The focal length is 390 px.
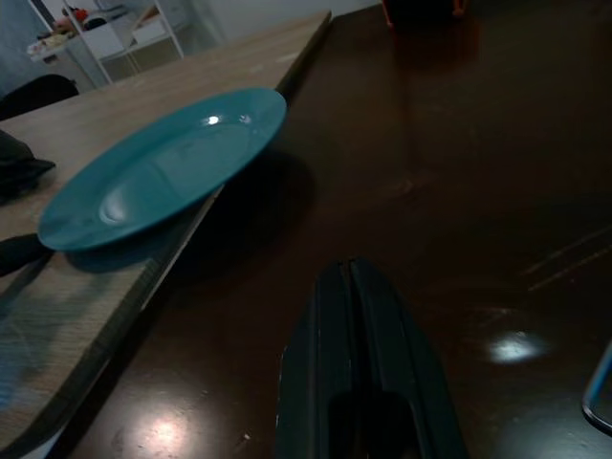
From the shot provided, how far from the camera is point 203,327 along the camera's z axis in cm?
18.7

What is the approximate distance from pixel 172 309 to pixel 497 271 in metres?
0.160

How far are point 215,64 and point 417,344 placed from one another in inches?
22.84

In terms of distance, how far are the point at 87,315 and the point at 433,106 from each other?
0.256 m

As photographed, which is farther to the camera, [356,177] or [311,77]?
[311,77]

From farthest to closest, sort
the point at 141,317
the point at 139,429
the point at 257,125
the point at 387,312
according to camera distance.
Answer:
the point at 257,125
the point at 141,317
the point at 139,429
the point at 387,312

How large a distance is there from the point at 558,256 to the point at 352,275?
0.109 meters

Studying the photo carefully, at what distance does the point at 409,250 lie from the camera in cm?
17.9

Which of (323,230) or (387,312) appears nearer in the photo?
(387,312)

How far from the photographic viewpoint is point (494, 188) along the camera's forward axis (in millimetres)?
192

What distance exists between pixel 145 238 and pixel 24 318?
0.081 m

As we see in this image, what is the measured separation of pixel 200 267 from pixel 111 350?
6.2 centimetres

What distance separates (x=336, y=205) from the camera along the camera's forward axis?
22.5 cm

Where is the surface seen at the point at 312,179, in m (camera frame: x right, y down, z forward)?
(0.003, -0.029, 0.255)

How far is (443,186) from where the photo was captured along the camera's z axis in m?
0.205

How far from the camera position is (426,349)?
0.072m

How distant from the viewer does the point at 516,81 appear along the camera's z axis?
10.33 inches

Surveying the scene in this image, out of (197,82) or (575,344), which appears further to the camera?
(197,82)

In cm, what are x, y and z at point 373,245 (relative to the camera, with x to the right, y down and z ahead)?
(3.3, 1.1, 19.0)

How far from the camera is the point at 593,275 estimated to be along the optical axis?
0.467ft

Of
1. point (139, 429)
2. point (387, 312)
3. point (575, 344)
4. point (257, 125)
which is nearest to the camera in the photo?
point (387, 312)

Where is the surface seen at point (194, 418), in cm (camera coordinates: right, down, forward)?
(-4.5, 7.8, 15.1)

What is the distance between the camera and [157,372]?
0.577ft
